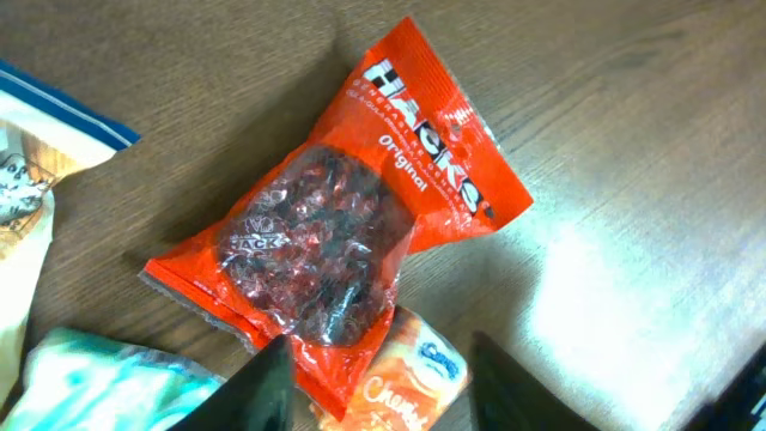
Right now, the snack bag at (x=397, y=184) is 10.3 cm from the gripper tips.
